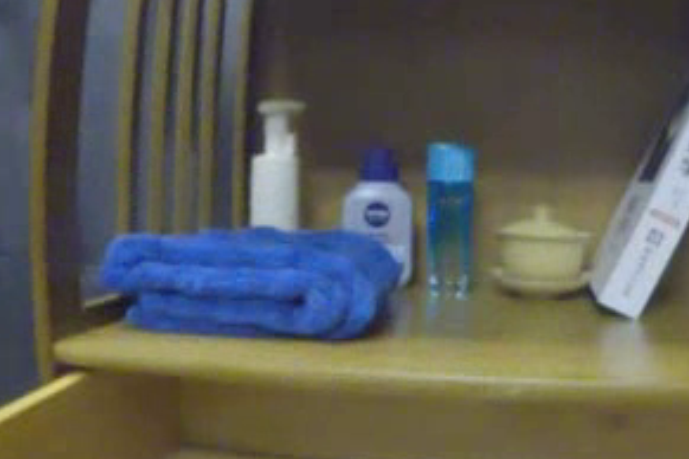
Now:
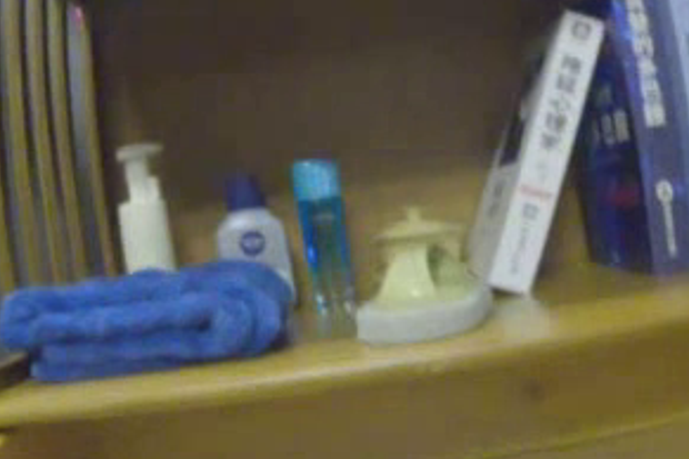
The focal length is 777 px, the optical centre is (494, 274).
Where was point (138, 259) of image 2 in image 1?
[262, 212]
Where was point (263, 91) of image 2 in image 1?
[421, 65]
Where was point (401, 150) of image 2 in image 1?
[544, 144]
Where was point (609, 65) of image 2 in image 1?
out of view
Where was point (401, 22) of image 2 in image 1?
[572, 15]
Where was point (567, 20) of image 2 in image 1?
out of view
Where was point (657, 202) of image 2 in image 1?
out of view
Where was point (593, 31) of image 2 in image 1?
out of view
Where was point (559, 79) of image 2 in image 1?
out of view
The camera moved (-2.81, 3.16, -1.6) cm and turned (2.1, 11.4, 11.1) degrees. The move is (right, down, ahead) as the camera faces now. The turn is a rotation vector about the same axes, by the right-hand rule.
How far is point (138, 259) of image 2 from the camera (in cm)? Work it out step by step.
In image 1: (262, 212)
Lens distortion: too large to triangulate
Depth by eye: about 63.7 cm
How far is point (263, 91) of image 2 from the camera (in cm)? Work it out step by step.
In image 1: (421, 65)
Lens distortion: too large to triangulate
Depth by eye: about 72.0 cm
